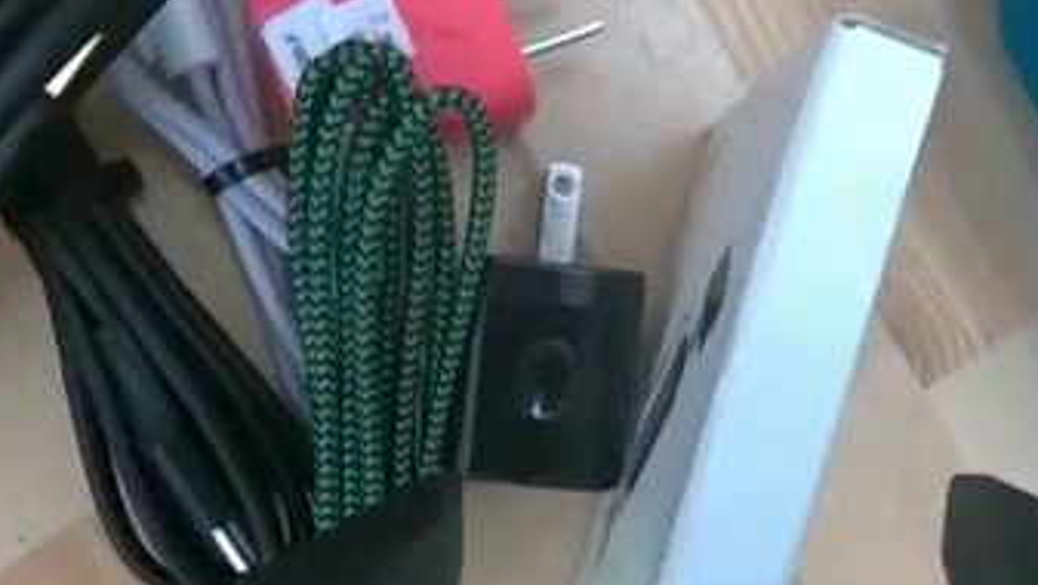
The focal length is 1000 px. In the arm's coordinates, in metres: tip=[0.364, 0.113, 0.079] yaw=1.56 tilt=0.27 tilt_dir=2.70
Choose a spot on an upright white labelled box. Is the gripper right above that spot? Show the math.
Upright white labelled box: pixel (746, 426)
Where the gripper would land: (694, 488)
Gap right in the picture ≈ 0.007 m
Gap up in the picture ≈ 0.007 m
Picture right, in the arm's axes = (cos(yaw), sin(yaw)) = (cos(1.56), sin(1.56)) = (0.011, 1.000)
Picture up, in the arm's axes = (-sin(yaw), cos(yaw)) = (-1.000, 0.011)
Move = gap right · picture right + gap up · picture up = 0.007 · (0.011, 1.000) + 0.007 · (-1.000, 0.011) = (-0.007, 0.007) m
Goal = tip + move = (0.364, 0.113) + (-0.007, 0.007) = (0.357, 0.120) m
Length of the move = √((-0.007)² + 0.007²) = 0.010 m
Lined up (within 0.02 m)? 0.010 < 0.02, so yes
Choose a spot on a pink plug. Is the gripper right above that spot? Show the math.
Pink plug: pixel (395, 32)
Where the gripper would land: (694, 488)
Gap right in the picture ≈ -0.039 m
Gap up in the picture ≈ 0.061 m
Picture right, in the arm's axes = (cos(yaw), sin(yaw)) = (cos(1.56), sin(1.56)) = (0.011, 1.000)
Picture up, in the arm's axes = (-sin(yaw), cos(yaw)) = (-1.000, 0.011)
Move = gap right · picture right + gap up · picture up = -0.039 · (0.011, 1.000) + 0.061 · (-1.000, 0.011) = (-0.061, -0.038) m
Goal = tip + move = (0.364, 0.113) + (-0.061, -0.038) = (0.303, 0.075) m
Length of the move = √((-0.061)² + (-0.038)²) = 0.072 m
Lined up (within 0.02 m)? 0.072 ≥ 0.02, so no
